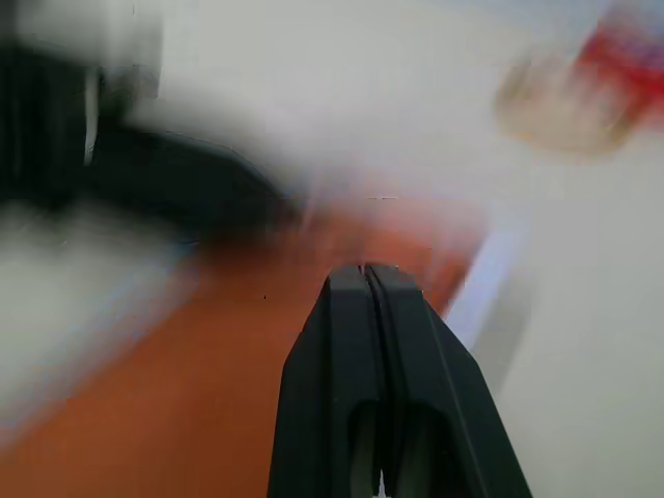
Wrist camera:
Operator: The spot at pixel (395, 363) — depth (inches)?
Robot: approx. 2.4 inches
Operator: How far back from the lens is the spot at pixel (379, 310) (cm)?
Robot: approx. 7.2 centimetres
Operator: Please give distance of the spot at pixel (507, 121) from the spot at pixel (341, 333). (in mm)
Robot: approx. 294 millimetres
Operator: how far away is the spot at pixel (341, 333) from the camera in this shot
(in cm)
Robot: approx. 6.7 centimetres
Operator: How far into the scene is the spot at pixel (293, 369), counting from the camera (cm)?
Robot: approx. 6.5 centimetres
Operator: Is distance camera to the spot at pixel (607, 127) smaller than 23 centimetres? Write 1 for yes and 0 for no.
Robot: 0
